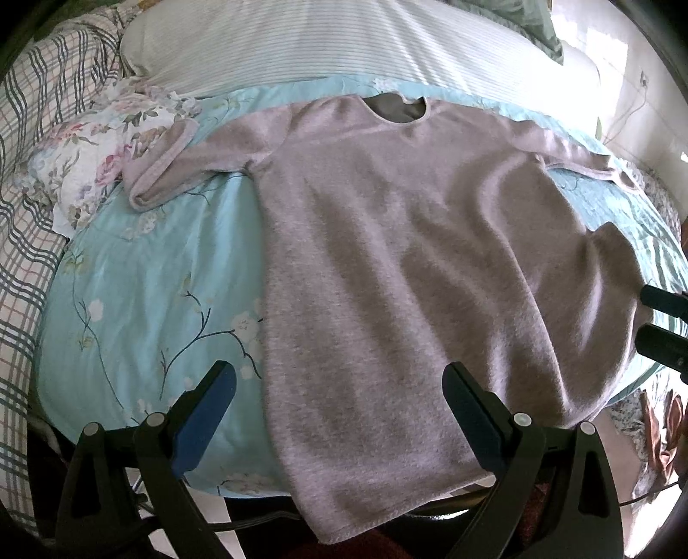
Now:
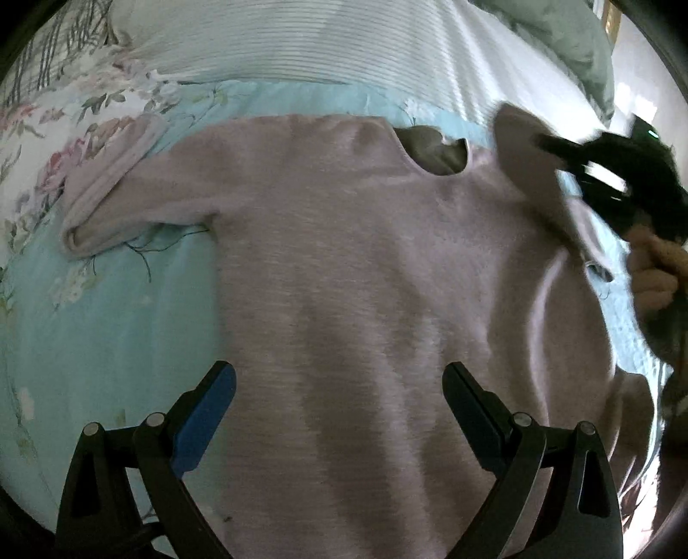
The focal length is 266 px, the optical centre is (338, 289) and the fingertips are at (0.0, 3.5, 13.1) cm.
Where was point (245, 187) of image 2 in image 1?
[266, 146]
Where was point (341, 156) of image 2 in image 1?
[327, 122]
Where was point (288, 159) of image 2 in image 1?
[291, 129]
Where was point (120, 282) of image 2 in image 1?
[186, 211]
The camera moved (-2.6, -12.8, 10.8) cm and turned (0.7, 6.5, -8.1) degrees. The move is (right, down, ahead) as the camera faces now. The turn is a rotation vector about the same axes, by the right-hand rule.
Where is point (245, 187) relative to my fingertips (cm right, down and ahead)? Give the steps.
Same point in image 1: (266, 146)
Lens distortion: too large to triangulate
Depth ≈ 22.1 cm
Right of the camera ≈ -8.5 cm
Down from the camera ≈ -9.4 cm
Offset = (right, down, depth) - fingertips = (-8.5, -9.4, 22.1) - (0.0, 3.5, 13.1) = (-8.5, -12.9, 9.0) cm
Between the fingers? no
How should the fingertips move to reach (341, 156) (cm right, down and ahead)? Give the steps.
Same point in image 1: (327, 122)
Lens distortion: too large to triangulate
Depth ≈ 26.6 cm
Right of the camera ≈ 0.3 cm
Down from the camera ≈ -14.6 cm
Offset = (right, down, depth) - fingertips = (0.3, -14.6, 26.6) - (0.0, 3.5, 13.1) = (0.3, -18.1, 13.5) cm
Between the fingers? no
